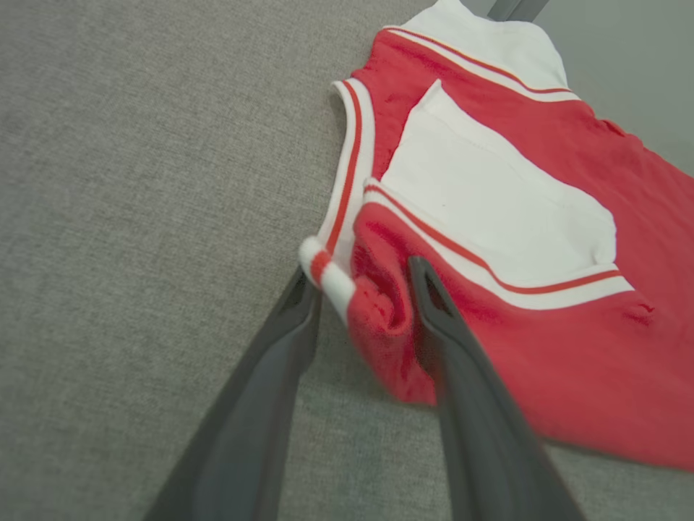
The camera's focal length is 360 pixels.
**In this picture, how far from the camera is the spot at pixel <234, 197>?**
13.8 centimeters.

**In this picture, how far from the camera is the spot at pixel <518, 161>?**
19.9 centimeters.

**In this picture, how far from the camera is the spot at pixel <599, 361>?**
16.4 centimeters.

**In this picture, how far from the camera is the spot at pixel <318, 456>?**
11.8 centimeters.

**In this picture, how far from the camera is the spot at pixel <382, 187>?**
15.2 centimeters.

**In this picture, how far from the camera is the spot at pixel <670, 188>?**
25.4 centimeters.

